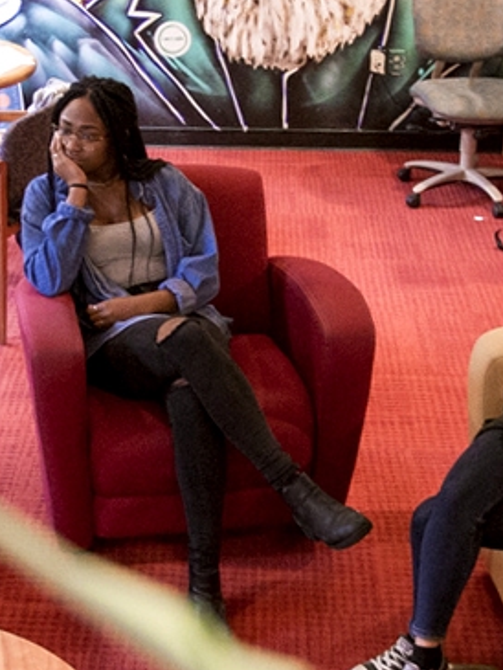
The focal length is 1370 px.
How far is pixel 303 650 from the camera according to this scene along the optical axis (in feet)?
9.86

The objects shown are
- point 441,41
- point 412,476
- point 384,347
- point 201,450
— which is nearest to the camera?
point 201,450

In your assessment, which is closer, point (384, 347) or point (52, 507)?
point (52, 507)

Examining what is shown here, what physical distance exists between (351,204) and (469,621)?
2.80 meters

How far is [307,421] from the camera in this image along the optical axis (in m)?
3.19

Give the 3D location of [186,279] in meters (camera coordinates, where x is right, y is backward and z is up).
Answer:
(-0.16, -3.33, 0.13)

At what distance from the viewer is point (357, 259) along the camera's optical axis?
511 cm

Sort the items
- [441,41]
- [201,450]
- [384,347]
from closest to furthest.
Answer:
[201,450] < [384,347] < [441,41]

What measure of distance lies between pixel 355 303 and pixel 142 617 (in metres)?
0.87

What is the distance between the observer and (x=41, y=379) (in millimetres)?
2982

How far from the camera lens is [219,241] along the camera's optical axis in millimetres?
3497

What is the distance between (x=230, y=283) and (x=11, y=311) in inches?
53.1

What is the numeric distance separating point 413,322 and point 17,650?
253 cm

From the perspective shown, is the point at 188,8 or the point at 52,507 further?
the point at 188,8

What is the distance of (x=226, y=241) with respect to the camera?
138 inches

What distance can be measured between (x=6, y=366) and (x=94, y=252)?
1.04 metres

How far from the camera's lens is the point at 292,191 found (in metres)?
5.77

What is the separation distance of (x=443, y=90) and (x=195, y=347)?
286 centimetres

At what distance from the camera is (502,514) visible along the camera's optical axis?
2.78 metres

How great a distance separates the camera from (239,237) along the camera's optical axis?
351cm

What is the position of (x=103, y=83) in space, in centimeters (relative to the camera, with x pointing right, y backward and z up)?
(-36, -337, 62)

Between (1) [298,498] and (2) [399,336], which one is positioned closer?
(1) [298,498]

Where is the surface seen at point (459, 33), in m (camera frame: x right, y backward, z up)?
(0.86, -5.73, 1.24)
